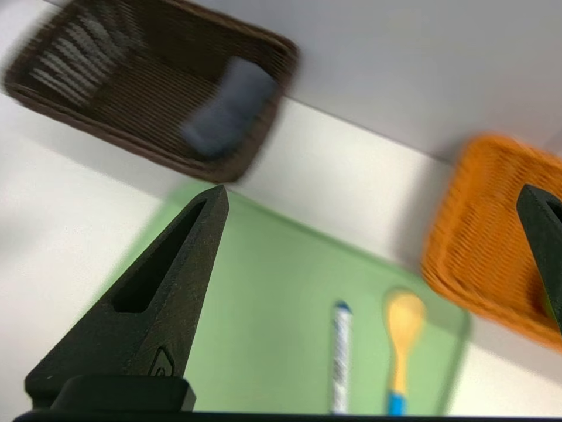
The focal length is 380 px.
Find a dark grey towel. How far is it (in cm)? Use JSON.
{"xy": [216, 126], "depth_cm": 43.9}
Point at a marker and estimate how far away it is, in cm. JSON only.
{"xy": [342, 321], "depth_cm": 40.4}
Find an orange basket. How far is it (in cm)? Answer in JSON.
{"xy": [479, 268], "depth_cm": 44.5}
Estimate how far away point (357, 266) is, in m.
0.441
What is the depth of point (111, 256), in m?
0.432
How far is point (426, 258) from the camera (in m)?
0.363
